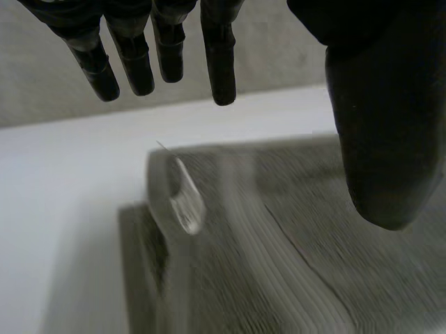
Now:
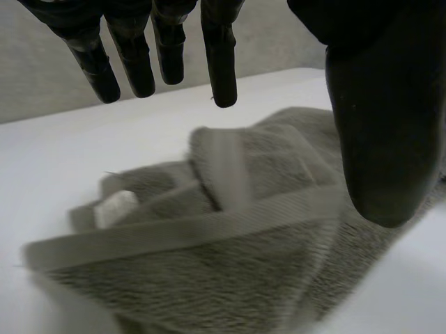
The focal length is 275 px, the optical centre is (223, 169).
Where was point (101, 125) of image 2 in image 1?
[228, 117]
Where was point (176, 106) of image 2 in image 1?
[293, 105]
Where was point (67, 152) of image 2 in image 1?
[207, 140]
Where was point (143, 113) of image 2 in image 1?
[263, 109]
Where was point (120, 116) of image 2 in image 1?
[243, 110]
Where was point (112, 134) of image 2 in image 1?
[241, 127]
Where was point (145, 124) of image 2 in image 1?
[269, 120]
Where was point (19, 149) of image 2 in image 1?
[164, 133]
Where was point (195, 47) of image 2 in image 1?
[312, 48]
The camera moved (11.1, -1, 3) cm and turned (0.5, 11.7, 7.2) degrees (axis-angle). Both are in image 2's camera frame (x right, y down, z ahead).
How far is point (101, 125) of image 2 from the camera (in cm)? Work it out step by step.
Same point in image 1: (228, 117)
Lens distortion: small
With the camera's turn undone = (228, 117) rotated by (-0.5, -11.7, -7.2) degrees = (165, 122)
Parallax in x = 165 - 101 = 64 px
Pixels from centre = 165 - 223 = -58 px
Depth = (focal length * move right - pixels from centre * move ahead) / parallax = (275 * 11.1 - (-58) * 3) / 64 = (3052.5 - (-174)) / 64 = 3226.5 / 64 = 50.4 cm
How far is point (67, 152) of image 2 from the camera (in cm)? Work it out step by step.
Same point in image 1: (207, 140)
Lens distortion: small
With the camera's turn undone = (207, 140) rotated by (-0.5, -11.7, -7.2) degrees = (146, 147)
Parallax in x = 146 - 67 = 79 px
Pixels from centre = 146 - 223 = -77 px
Depth = (focal length * move right - pixels from centre * move ahead) / parallax = (275 * 11.1 - (-77) * 3) / 79 = (3052.5 - (-231)) / 79 = 3283.5 / 79 = 41.6 cm
